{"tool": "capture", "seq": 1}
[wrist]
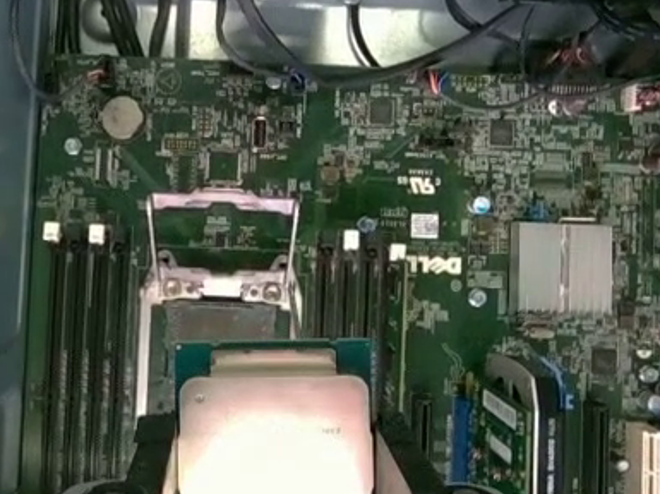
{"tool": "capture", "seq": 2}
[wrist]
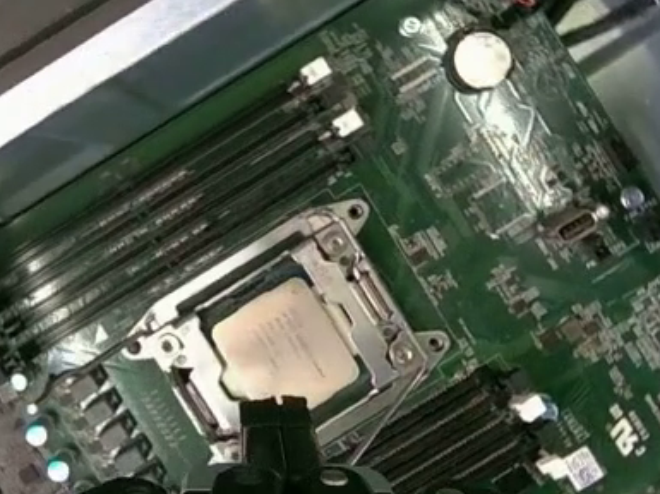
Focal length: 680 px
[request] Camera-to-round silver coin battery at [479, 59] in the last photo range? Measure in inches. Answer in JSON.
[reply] {"value_in": 9.4}
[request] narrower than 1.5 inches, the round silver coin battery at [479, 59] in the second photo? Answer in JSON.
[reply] {"value": true}
